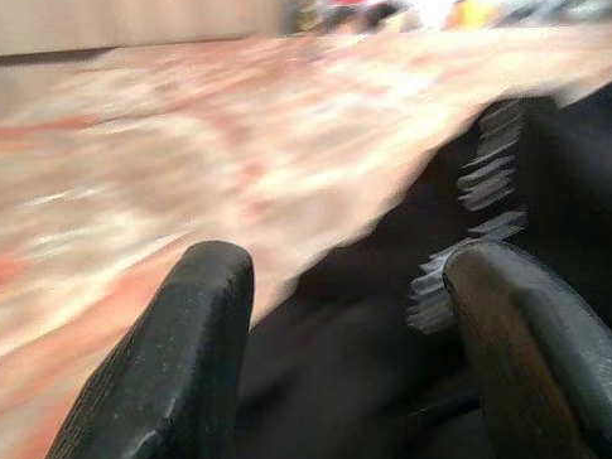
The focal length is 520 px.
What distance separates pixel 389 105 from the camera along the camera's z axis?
0.541 m

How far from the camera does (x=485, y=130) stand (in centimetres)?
20.5

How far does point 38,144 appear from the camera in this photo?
527mm

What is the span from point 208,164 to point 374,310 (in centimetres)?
28.2

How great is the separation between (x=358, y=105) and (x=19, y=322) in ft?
1.251

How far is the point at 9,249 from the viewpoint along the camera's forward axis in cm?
35.5

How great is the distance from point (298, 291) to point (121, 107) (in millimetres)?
448

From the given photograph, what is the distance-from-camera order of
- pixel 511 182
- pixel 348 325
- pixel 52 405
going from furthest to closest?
1. pixel 52 405
2. pixel 348 325
3. pixel 511 182

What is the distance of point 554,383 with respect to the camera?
6.1 centimetres

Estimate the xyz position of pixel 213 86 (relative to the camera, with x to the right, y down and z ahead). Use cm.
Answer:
(-11.9, -18.6, 67.2)

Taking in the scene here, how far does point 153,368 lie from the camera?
0.061 meters

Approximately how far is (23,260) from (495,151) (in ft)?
0.984

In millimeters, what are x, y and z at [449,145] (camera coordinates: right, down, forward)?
(63, -37, 223)

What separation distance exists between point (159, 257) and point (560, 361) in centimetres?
29.2

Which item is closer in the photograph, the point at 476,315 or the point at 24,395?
the point at 476,315

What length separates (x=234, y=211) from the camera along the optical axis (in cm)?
37.0

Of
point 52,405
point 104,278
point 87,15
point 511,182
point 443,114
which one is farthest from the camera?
point 87,15

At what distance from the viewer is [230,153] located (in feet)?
1.518

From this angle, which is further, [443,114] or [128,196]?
[443,114]

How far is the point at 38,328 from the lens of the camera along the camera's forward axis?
28.1 centimetres

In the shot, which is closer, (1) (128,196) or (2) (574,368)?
(2) (574,368)

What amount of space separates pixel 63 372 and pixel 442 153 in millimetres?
206

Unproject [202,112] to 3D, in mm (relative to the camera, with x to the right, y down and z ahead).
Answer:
(-112, -127, 564)
